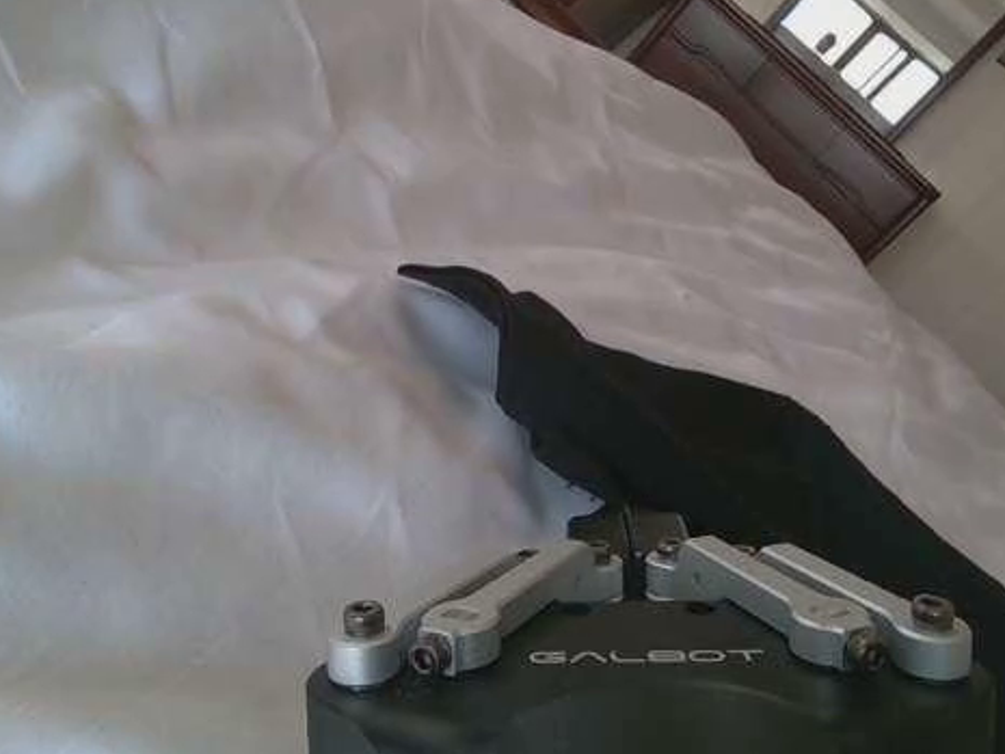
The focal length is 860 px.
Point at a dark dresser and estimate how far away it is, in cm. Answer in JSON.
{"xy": [707, 46], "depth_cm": 302.8}
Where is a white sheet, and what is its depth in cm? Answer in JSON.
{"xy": [184, 106], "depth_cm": 24.6}
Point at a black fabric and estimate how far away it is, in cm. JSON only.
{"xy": [640, 431], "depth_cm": 25.3}
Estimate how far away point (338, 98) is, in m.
0.319
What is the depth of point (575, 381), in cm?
24.4
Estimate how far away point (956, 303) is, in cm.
337.6
